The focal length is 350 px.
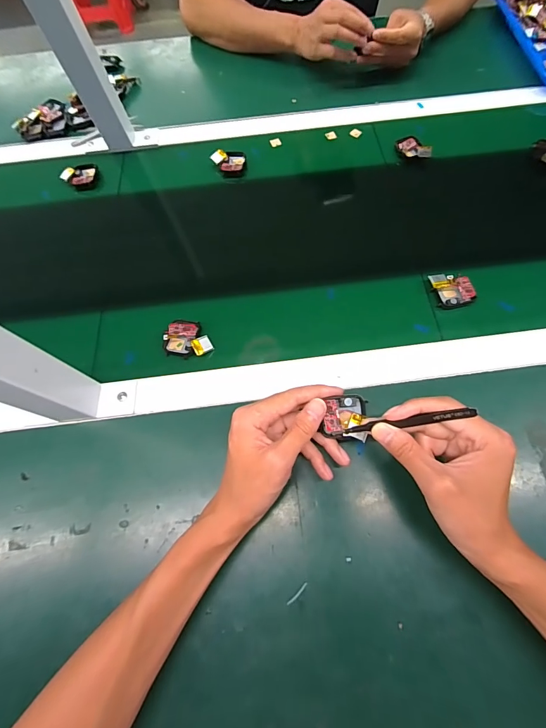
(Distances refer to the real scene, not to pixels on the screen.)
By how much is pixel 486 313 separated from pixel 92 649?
48.3cm

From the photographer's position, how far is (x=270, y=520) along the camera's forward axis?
0.353m

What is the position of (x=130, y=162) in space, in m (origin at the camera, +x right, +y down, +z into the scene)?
(-0.233, -0.337, 0.575)

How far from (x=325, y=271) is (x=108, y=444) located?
0.671 meters

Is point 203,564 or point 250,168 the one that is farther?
point 250,168

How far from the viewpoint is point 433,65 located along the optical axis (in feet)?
1.914

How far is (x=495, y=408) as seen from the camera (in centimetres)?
36.0

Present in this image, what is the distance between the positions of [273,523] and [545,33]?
3.099ft

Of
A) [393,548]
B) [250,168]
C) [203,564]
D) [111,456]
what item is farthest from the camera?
[250,168]

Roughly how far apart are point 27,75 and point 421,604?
1.034m

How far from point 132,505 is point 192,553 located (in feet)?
0.346

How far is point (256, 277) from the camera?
90.3 cm

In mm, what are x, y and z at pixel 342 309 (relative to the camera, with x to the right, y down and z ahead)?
(87, -69, 427)

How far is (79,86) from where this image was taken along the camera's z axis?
473mm

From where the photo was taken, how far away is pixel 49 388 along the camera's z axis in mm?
342

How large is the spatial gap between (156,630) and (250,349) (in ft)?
0.848

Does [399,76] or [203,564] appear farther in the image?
[399,76]

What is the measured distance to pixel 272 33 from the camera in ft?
1.896

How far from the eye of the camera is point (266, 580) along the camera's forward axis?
33.7 cm

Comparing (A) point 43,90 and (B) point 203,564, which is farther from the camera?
(A) point 43,90

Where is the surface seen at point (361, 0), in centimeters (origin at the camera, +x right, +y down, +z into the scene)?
(18.8, -77.7, 66.9)

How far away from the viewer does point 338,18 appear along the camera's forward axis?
489 mm

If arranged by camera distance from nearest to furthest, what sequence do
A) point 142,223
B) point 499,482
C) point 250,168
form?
point 499,482, point 250,168, point 142,223
